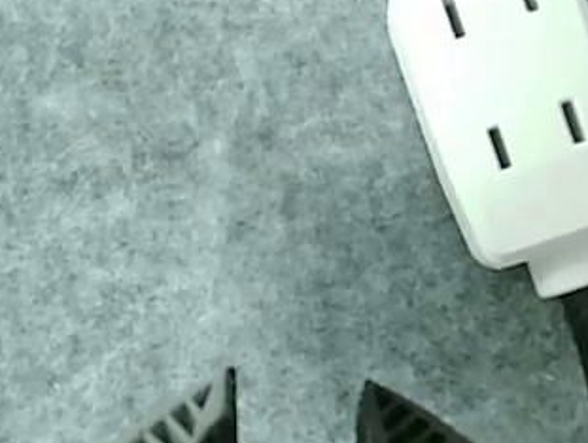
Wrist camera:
Give me the range from the camera to point (515, 67). Give it in millimeters.
Roughly 122 millimetres
What's the distance from my viewpoint to point (443, 313)? Give it in millimeters.
Roughly 140 millimetres
Looking at this photo, what's the depth of point (256, 343)? Give it in millimeters.
Roughly 142 millimetres
What's the camera's distance to point (583, 57)? Give it in millimeters.
Roughly 122 millimetres
How far from point (443, 313) is point (583, 57)? Give it in millimeters.
Roughly 45 millimetres
